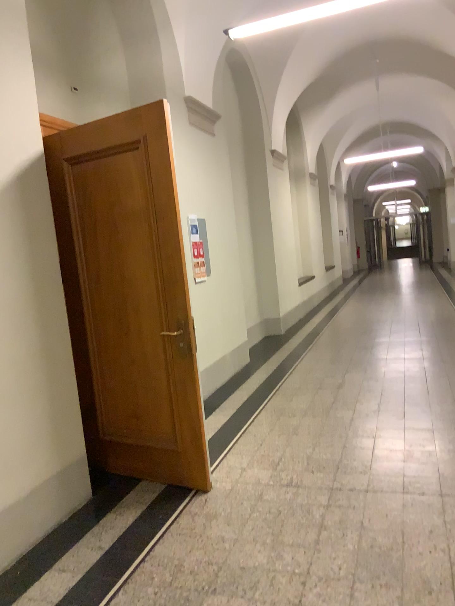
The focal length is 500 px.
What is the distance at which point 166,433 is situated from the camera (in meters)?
3.26

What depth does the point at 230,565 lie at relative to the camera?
2332mm

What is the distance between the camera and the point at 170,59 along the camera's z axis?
4773 millimetres

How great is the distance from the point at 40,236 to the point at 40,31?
67.1 inches

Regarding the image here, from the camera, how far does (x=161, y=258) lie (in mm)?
3043

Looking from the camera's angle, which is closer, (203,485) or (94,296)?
(203,485)

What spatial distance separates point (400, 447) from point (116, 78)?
12.7 feet

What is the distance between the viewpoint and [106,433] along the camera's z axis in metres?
3.56

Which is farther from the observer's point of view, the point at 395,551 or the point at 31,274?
the point at 31,274

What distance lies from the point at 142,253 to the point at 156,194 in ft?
1.27

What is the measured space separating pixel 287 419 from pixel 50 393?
2013 millimetres

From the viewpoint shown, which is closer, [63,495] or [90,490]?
[63,495]

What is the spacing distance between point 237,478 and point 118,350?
1136 millimetres

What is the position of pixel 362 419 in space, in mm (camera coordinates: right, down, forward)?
(1075, 970, 3973)

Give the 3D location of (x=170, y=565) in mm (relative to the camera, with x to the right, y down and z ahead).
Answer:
(-264, 1274, 2377)

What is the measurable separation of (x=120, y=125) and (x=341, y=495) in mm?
2544

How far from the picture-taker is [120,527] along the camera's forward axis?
2746 mm

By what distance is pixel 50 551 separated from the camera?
259 cm

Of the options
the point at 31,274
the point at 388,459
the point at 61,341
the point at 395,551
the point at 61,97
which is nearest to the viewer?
the point at 395,551

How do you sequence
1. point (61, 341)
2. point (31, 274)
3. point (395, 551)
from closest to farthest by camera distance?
point (395, 551)
point (31, 274)
point (61, 341)

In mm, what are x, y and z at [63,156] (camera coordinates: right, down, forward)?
(-1093, -943, 3383)

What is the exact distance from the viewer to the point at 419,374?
496 cm

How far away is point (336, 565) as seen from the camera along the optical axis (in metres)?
2.25
